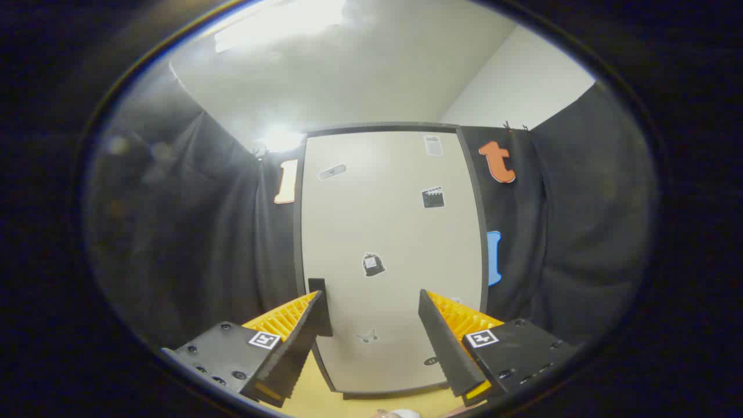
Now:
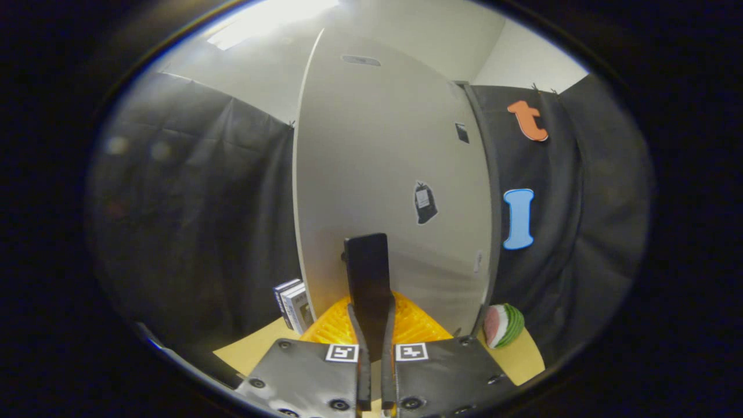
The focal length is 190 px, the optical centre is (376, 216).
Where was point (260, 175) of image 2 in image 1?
[219, 208]
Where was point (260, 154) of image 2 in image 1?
[218, 182]
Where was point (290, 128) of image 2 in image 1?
[253, 157]
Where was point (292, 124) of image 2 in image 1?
[256, 154]
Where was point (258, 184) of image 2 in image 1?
[216, 217]
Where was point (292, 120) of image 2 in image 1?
[256, 149]
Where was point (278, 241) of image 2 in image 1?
[234, 279]
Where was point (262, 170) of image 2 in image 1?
[221, 204]
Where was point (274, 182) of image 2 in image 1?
[231, 217]
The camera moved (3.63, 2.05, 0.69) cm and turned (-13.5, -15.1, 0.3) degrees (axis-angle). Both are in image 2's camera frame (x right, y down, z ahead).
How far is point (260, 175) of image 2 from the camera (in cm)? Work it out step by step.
Same point in image 1: (219, 208)
Lens distortion: too large to triangulate
Estimated depth ≈ 85.2 cm
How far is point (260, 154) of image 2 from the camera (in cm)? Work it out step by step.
Same point in image 1: (218, 182)
Lens distortion: too large to triangulate
Estimated depth ≈ 84.0 cm
